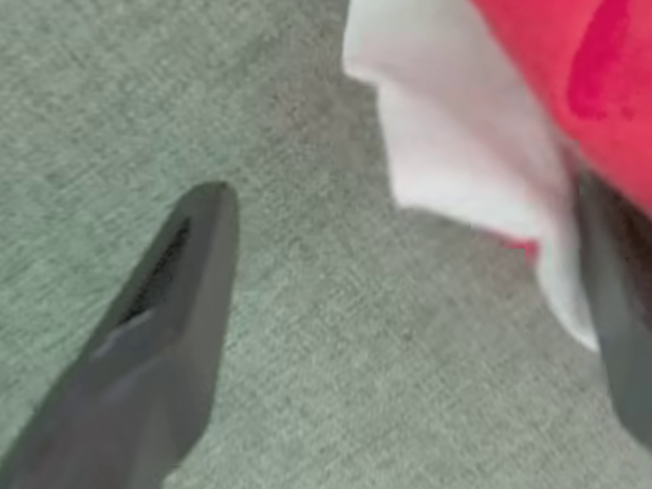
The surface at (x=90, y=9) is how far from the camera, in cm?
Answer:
Roughly 11.5cm from the viewpoint.
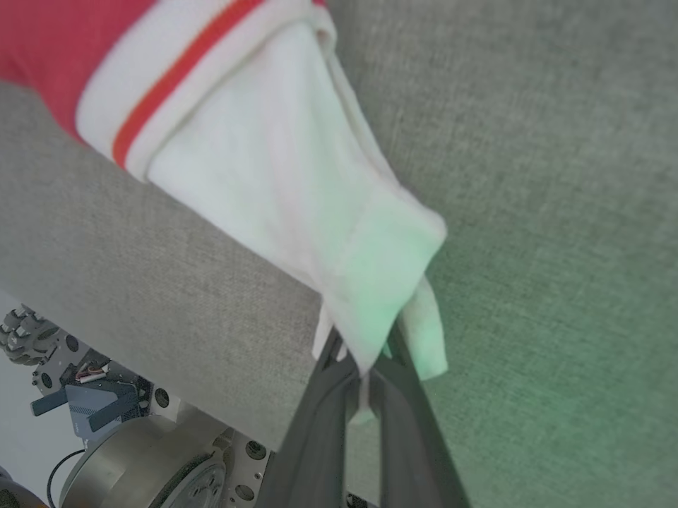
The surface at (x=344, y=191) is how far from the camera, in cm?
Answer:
Roughly 7.5cm from the viewpoint.
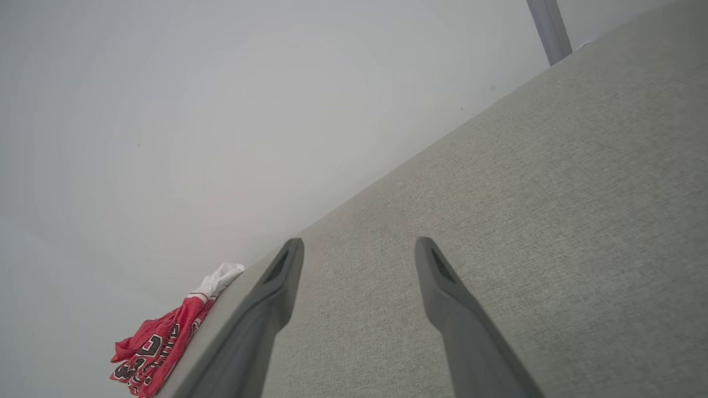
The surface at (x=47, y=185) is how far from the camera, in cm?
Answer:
Roughly 67.2cm from the viewpoint.
